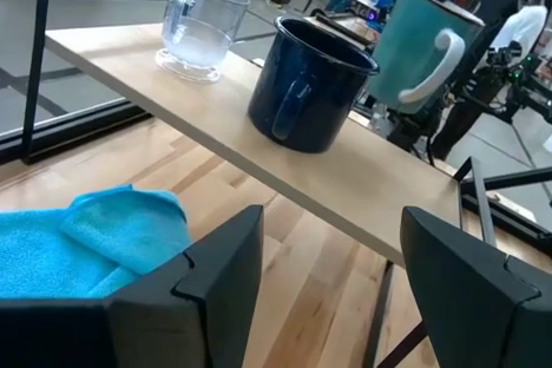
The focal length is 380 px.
To push the teal mug at x=432, y=30 away from the mug handle at x=300, y=90, which side of the teal mug at x=432, y=30 does my hand go on, left or right, from the camera's view?
left
Is more or less of the teal mug at x=432, y=30 found on the photo's right half than on its left half?
more
After mirroring the image top-to-bottom, which would appear higher, the mug handle at x=300, y=90 or the teal mug at x=432, y=30?
the mug handle
